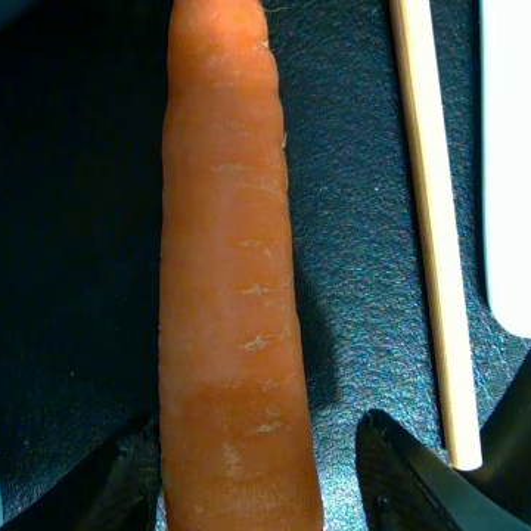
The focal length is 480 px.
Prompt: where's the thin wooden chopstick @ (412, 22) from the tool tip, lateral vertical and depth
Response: 31 mm to the right / 74 mm up / 35 mm forward

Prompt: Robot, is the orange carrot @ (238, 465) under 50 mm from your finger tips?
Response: yes

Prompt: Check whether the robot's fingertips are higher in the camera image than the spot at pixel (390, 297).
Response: no

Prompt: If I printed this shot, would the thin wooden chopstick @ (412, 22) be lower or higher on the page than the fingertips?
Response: higher

